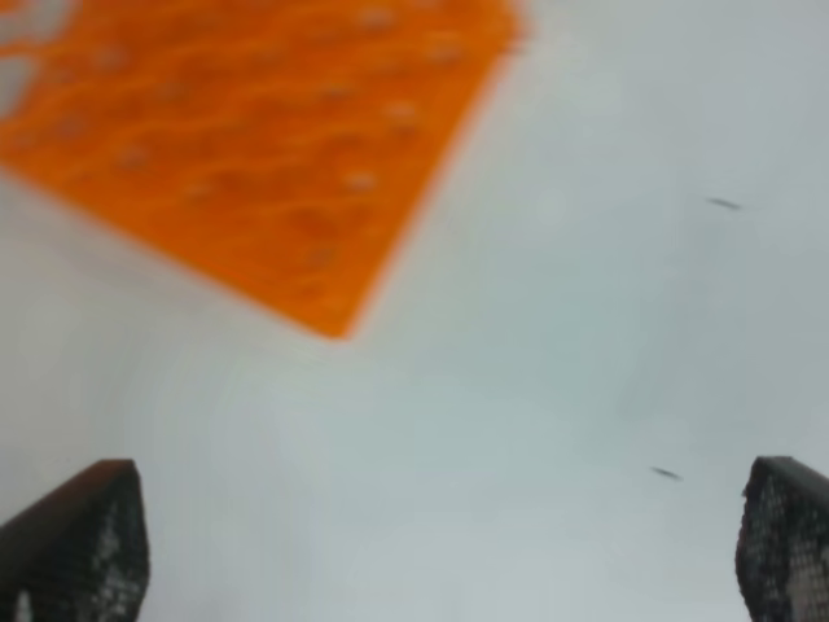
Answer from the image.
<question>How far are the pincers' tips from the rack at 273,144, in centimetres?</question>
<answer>25.4cm</answer>
